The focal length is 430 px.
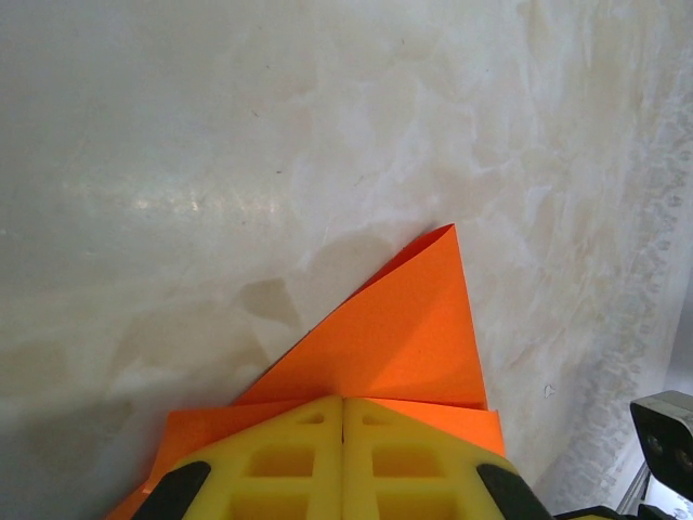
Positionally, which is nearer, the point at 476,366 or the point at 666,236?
the point at 476,366

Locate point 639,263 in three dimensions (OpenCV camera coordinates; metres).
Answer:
(0.206, 0.000, 0.289)

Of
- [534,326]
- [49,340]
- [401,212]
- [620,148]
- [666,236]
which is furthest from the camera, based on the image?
[666,236]

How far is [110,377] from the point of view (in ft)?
0.197

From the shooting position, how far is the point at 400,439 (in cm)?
7.2

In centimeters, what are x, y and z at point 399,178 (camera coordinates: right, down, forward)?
(1.3, -1.9, 9.5)

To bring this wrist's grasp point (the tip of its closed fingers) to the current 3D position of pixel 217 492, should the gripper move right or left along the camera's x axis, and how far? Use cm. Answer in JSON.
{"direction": "left", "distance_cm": 1.7}

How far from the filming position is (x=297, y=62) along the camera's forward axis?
0.234ft

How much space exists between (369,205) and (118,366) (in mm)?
55

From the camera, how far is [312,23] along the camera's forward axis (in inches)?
2.83

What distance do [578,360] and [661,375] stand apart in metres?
0.369

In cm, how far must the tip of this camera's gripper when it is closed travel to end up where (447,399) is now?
3.2

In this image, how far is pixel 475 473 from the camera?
2.42 inches

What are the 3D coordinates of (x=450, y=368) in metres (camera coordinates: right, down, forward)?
(0.029, 0.027, 0.110)

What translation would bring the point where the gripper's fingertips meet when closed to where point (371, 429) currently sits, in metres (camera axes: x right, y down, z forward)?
(0.005, -0.005, -0.019)

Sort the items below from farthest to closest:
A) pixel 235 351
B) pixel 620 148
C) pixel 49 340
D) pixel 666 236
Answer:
pixel 666 236, pixel 620 148, pixel 235 351, pixel 49 340

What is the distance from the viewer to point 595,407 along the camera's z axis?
27.9 cm

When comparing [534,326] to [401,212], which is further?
[534,326]

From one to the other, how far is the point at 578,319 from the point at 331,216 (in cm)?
18.3

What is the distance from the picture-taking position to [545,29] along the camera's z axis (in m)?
0.130

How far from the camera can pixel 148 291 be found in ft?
0.202

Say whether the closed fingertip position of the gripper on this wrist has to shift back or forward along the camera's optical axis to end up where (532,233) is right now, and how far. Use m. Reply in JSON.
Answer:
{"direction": "forward", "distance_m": 0.058}

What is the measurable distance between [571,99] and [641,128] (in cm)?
10.9

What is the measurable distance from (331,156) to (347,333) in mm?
36

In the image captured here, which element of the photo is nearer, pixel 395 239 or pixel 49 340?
pixel 49 340

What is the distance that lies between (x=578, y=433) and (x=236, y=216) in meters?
0.277

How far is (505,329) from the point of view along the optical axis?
152mm
